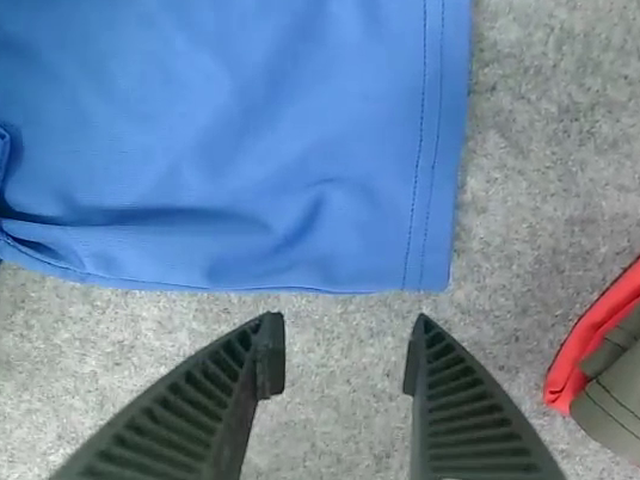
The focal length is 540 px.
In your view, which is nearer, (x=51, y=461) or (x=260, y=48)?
(x=260, y=48)

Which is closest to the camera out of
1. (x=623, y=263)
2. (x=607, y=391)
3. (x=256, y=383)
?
(x=256, y=383)

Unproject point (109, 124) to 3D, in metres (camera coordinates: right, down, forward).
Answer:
(-0.090, -0.049, 0.231)

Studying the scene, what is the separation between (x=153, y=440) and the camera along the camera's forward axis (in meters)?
0.088

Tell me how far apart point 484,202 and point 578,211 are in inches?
1.74

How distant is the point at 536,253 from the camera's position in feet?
0.830

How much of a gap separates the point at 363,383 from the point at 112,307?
12.5cm

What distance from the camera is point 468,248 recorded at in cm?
25.1

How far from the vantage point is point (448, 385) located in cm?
11.2

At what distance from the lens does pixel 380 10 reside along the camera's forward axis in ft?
0.748

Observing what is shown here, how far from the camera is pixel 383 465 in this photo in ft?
0.894

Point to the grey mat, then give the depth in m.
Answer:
(548,134), 0.241 m

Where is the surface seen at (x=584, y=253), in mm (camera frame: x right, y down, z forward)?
(124, 6, 254)

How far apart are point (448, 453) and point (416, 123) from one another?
0.561ft

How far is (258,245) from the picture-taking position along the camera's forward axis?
0.793ft

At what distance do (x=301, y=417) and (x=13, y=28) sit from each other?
0.215 m

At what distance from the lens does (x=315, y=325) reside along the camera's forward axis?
0.844 ft

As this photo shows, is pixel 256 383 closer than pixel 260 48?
Yes
